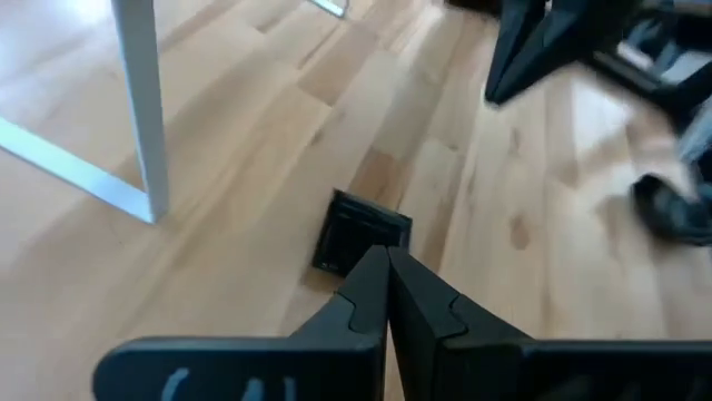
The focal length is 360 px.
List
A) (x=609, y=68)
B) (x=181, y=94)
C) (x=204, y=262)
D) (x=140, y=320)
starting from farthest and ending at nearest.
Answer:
(x=609, y=68)
(x=181, y=94)
(x=204, y=262)
(x=140, y=320)

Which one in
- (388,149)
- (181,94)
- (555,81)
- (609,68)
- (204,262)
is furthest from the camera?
(609,68)

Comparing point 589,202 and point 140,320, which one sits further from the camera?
point 589,202

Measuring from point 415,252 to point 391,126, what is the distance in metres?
0.124

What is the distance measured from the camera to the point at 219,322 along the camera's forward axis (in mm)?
195

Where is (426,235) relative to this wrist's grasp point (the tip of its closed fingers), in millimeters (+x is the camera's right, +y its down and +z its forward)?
(42, 5, 166)

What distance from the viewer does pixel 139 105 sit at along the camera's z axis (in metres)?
0.135

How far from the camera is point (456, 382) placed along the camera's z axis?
5.4 centimetres

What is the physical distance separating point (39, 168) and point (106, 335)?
0.107 metres

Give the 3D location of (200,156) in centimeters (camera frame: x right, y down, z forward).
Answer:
(-10.7, -3.2, 24.4)

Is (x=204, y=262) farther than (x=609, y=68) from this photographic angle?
No

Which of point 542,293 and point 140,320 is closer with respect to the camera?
point 140,320

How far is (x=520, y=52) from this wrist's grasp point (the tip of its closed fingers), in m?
0.140

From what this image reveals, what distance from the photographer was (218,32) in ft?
1.035

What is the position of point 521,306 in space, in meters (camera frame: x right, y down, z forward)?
(0.123, 0.078, 0.272)

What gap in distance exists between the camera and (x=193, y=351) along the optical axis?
0.034m

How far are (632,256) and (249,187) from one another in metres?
0.365

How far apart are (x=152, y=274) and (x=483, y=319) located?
0.189m

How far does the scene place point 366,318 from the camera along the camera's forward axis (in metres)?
0.063

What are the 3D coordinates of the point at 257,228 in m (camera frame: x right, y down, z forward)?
(-0.065, 0.016, 0.231)

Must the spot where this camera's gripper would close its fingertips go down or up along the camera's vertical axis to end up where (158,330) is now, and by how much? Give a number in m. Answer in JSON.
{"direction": "down", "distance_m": 0.046}

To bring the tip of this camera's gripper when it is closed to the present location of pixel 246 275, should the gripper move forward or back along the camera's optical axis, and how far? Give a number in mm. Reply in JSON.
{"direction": "forward", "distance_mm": 104}

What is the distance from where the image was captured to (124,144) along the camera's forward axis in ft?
0.752

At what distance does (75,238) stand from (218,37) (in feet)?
0.676

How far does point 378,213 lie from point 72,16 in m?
0.273

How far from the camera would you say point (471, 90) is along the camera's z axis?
1.342ft

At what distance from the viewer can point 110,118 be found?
0.235 m
